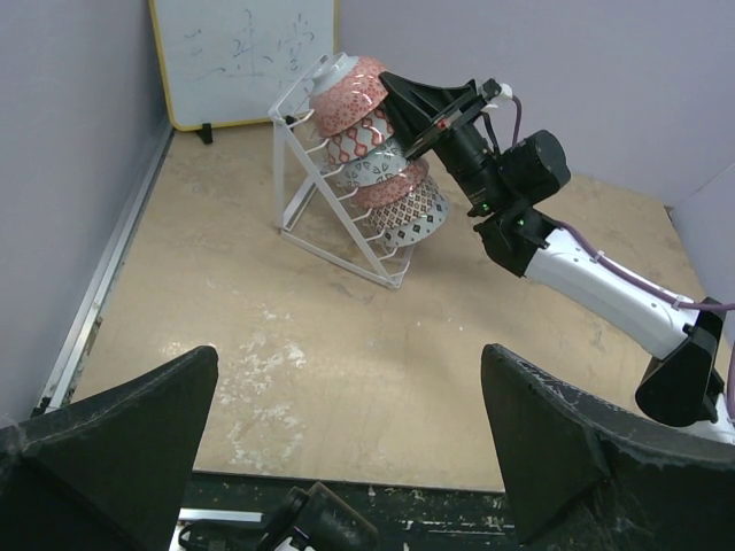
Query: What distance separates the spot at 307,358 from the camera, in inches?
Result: 23
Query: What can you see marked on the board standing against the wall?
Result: It has faint, dark handwritten marks on its white surface.
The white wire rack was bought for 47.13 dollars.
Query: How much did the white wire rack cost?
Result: The white wire rack cost 47.13 dollars.
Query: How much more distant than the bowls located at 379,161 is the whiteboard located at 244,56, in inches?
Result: 6
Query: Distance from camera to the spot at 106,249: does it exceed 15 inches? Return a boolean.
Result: true
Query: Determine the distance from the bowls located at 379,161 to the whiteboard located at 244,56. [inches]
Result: 13
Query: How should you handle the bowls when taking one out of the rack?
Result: Grip the rim gently, lift slowly
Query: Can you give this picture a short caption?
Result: Robot arm reaching for racked bowls
